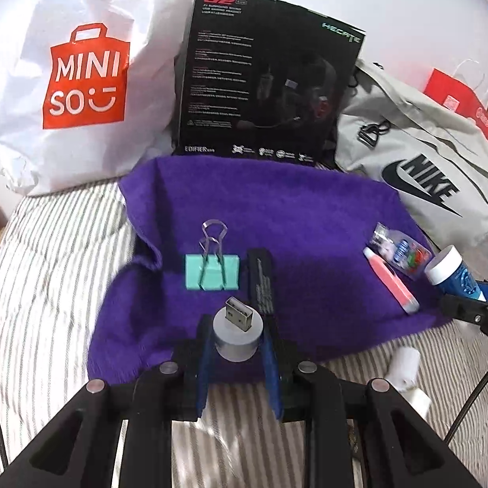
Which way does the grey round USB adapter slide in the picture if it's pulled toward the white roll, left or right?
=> right
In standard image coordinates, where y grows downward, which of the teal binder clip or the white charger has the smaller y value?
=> the teal binder clip
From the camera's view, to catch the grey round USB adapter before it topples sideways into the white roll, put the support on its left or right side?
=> right
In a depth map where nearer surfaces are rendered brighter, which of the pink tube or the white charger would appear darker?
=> the pink tube
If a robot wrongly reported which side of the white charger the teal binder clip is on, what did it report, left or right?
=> right
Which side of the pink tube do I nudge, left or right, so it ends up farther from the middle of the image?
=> left
